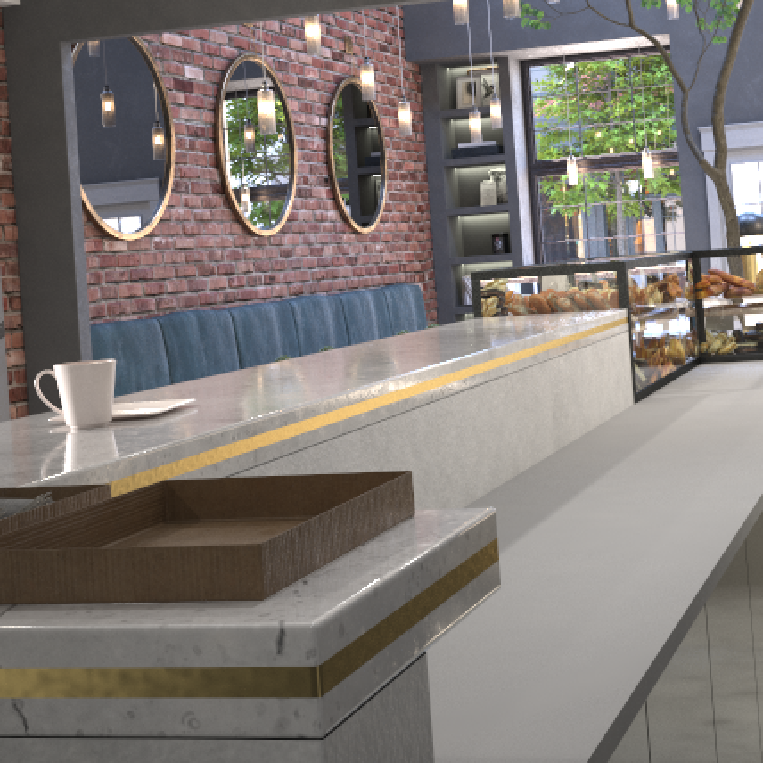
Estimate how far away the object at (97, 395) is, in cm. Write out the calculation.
Edge pixels: (32, 382), (194, 400)
Physical span ≈ 25.1 cm
Span in pixels = √((194 - 32)² + (400 - 382)²) = 163 px
Focal length ≈ 1580 px
Depth = focal length · physical span / span in pixels = 1580 · 25.1 / 163 = 243.3 cm
